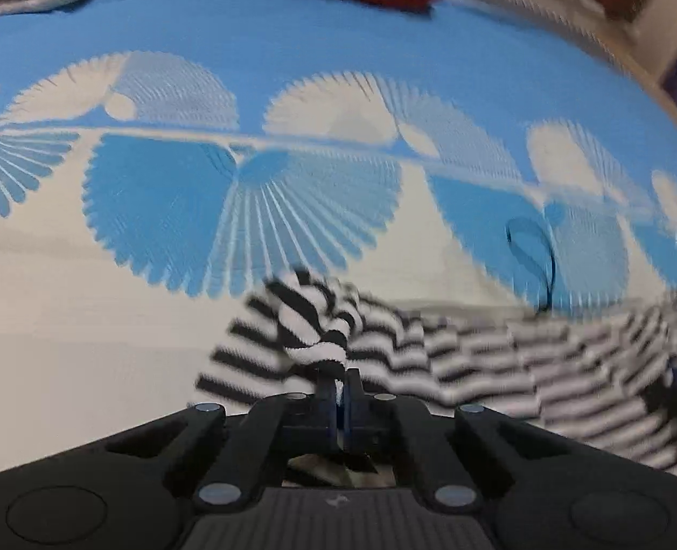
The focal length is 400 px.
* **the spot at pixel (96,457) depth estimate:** 6.1 centimetres.
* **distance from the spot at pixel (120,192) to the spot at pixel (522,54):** 73.9 centimetres.
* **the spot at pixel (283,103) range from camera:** 36.2 centimetres.
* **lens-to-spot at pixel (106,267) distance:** 23.2 centimetres.
